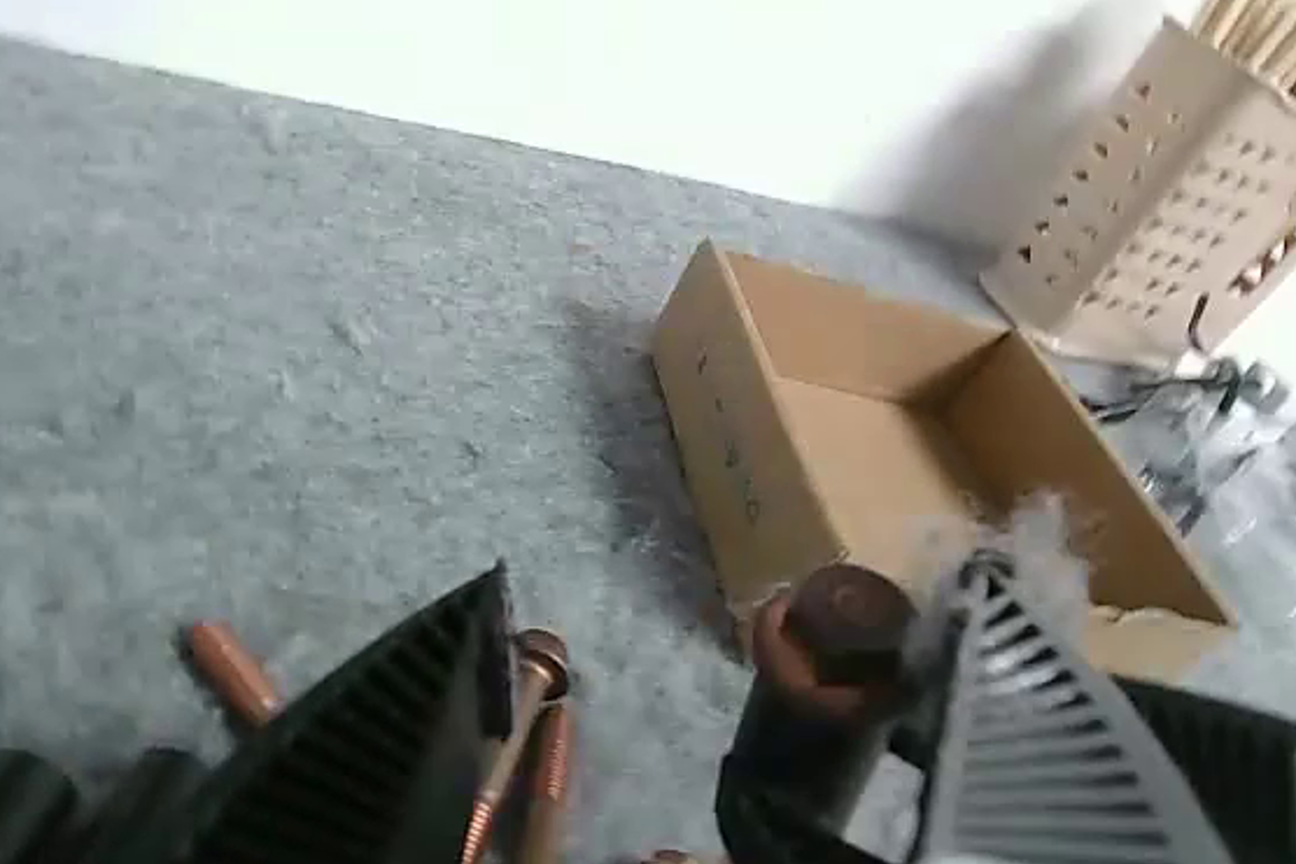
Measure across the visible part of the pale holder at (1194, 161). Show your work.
Physical size ≈ 15.7 cm
Opposite edges: (1085, 355), (1260, 77)
Apparent size = √((1260 − 1085)² + (355 − 77)²) = 328 px
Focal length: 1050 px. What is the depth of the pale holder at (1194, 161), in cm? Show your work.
Distance = focal length × physical size ÷ apparent size = 1050 × 15.7 ÷ 328 = 50.3 cm
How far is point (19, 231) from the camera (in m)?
0.317
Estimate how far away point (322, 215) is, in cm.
38.7
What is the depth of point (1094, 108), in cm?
60.4
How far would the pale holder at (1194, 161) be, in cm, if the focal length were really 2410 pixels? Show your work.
Distance = focal length × physical size ÷ apparent size = 2410 × 15.7 ÷ 328 = 115.4 cm
